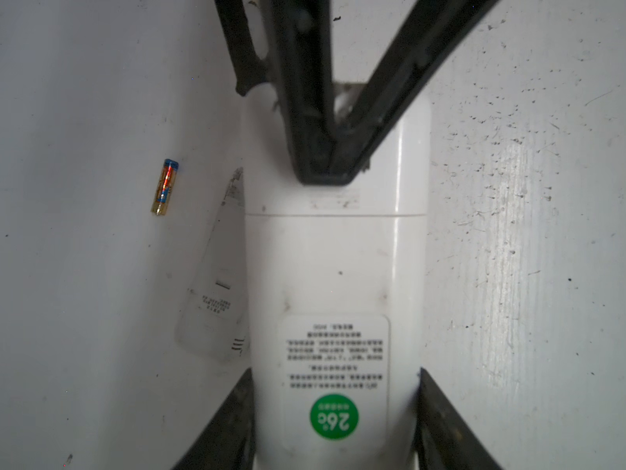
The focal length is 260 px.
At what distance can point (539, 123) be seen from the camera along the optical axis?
0.17 meters

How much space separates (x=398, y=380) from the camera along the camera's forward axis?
0.08 meters

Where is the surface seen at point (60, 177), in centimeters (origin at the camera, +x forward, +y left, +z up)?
(25.6, 22.6, 4.8)

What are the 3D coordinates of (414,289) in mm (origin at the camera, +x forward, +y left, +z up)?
(76, -30, -15)

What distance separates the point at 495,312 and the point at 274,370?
162 mm

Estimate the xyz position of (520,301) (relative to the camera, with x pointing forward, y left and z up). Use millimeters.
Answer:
(166, -140, -42)

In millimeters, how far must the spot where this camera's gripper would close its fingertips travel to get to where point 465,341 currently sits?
125

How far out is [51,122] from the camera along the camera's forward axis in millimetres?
263

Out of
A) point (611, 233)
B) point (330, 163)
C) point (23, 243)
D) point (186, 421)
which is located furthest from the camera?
point (23, 243)

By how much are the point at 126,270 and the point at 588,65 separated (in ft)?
1.24

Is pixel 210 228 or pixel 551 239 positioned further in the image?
pixel 210 228

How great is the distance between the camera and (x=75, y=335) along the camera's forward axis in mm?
239

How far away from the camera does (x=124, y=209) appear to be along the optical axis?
9.39 inches

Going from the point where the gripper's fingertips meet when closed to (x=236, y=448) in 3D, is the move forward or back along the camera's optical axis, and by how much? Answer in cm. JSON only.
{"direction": "back", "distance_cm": 2.2}

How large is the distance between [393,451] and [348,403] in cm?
2.1

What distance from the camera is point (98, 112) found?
0.25m

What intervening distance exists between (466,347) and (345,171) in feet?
0.55

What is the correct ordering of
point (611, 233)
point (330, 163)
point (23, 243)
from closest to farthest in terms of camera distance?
1. point (330, 163)
2. point (611, 233)
3. point (23, 243)

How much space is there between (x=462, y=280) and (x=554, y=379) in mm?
80

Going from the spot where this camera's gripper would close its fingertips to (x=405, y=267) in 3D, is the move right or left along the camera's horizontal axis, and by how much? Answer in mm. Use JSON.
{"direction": "right", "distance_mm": 19}

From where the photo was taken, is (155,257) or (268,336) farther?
(155,257)

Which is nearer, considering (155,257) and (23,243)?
(155,257)

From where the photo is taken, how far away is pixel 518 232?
0.556ft

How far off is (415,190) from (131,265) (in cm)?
24.2

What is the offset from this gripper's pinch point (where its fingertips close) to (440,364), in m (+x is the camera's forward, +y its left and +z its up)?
(0.080, -0.080, -0.034)

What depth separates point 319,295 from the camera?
7.6 centimetres

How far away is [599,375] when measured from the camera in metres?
0.15
